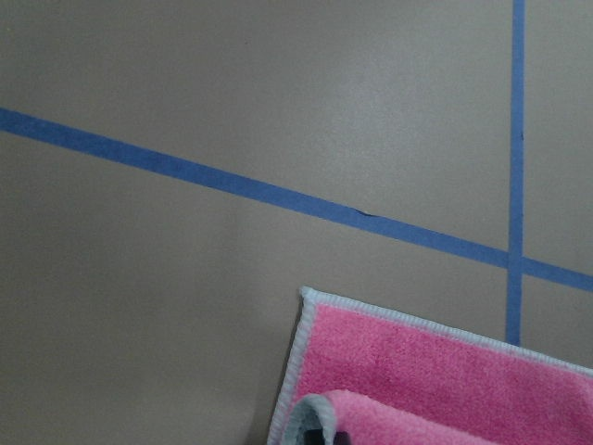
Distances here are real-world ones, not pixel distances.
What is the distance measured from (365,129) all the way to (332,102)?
2.4 cm

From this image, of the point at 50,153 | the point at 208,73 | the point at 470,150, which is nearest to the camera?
the point at 50,153

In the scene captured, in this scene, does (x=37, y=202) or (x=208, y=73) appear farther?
(x=208, y=73)

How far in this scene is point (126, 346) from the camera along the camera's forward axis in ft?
0.59

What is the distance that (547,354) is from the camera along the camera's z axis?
241 mm

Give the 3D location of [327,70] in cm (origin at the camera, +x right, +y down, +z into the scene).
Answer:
(1.7, -8.5, 24.0)

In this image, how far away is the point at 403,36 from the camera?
26.1 centimetres

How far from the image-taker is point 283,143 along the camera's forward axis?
222 mm

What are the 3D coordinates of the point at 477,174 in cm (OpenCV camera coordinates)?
(10.8, -2.9, 25.5)

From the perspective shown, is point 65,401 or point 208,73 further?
point 208,73

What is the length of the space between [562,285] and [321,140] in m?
0.17

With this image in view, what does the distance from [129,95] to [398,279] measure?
0.530 feet

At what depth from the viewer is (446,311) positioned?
0.23m

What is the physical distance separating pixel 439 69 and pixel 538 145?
8.1 centimetres

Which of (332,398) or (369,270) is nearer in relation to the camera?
(332,398)

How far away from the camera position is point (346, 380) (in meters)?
0.20

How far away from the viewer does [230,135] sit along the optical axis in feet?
0.70

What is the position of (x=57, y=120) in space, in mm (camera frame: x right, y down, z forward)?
(-107, -47, 192)

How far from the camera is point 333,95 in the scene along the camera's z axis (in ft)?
0.78

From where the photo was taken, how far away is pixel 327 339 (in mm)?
204

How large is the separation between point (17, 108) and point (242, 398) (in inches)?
6.36

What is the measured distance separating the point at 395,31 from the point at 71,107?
186 millimetres

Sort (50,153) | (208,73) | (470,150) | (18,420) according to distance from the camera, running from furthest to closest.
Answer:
1. (470,150)
2. (208,73)
3. (50,153)
4. (18,420)
